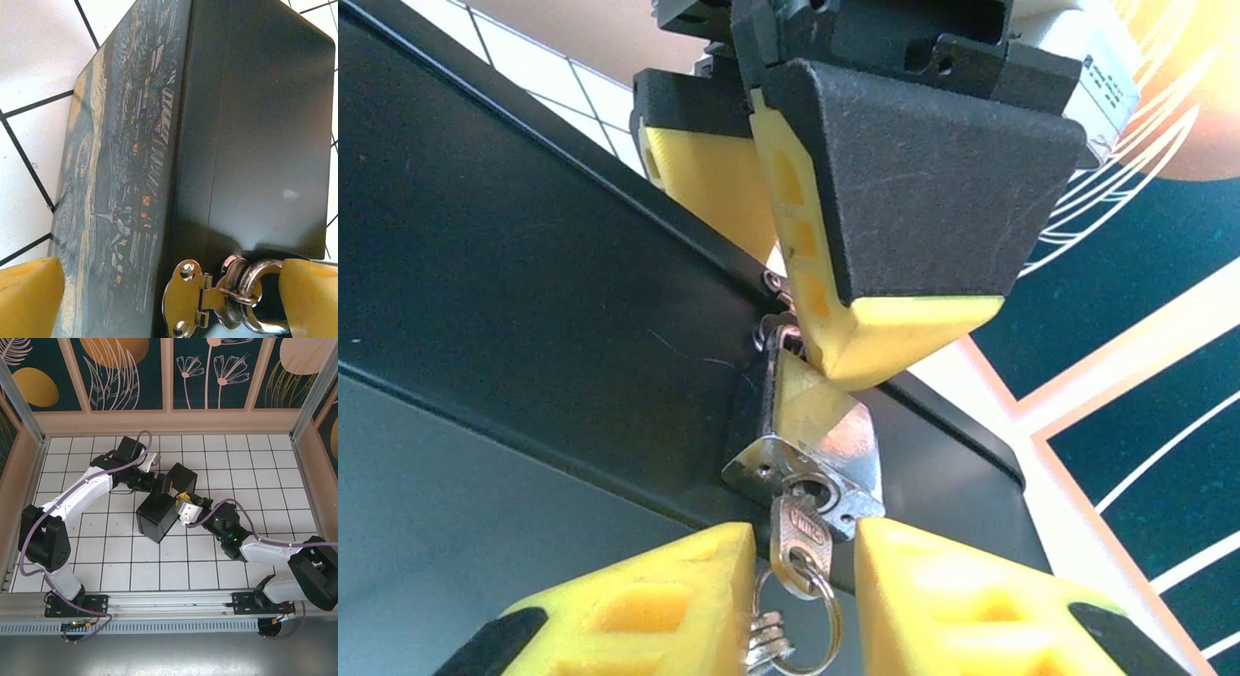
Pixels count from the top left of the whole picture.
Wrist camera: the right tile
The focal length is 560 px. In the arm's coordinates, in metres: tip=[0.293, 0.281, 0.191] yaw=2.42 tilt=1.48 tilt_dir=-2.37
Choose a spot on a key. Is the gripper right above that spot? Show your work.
Key: at (792, 528)
Spot straight below the gripper: (799, 550)
Gap right in the picture ≈ -0.001 m
Gap up in the picture ≈ 0.003 m
Picture right, in the arm's axes = (cos(yaw), sin(yaw)) = (cos(2.42), sin(2.42)) = (-0.751, 0.661)
Picture up, in the arm's axes = (-sin(yaw), cos(yaw)) = (-0.661, -0.751)
Move = gap right · picture right + gap up · picture up = -0.001 · (-0.751, 0.661) + 0.003 · (-0.661, -0.751) = (-0.001, -0.003) m
Target = tip + move = (0.293, 0.281) + (-0.001, -0.003) = (0.292, 0.278) m
Distance to move = √((-0.001)² + (-0.003)²) = 0.003 m
Lined up (within 0.02 m)? 0.003 < 0.02, so yes
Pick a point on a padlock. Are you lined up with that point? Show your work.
Padlock: at (818, 430)
Spot straight below the gripper: (799, 550)
Gap right in the picture ≈ -0.002 m
Gap up in the picture ≈ 0.021 m
Picture right, in the arm's axes = (cos(yaw), sin(yaw)) = (cos(2.42), sin(2.42)) = (-0.751, 0.661)
Picture up, in the arm's axes = (-sin(yaw), cos(yaw)) = (-0.661, -0.751)
Move = gap right · picture right + gap up · picture up = -0.002 · (-0.751, 0.661) + 0.021 · (-0.661, -0.751) = (-0.012, -0.017) m
Target = tip + move = (0.293, 0.281) + (-0.012, -0.017) = (0.281, 0.264) m
Distance to move = √((-0.012)² + (-0.017)²) = 0.021 m
Lined up (within 0.02 m)? 0.021 ≥ 0.02, so no
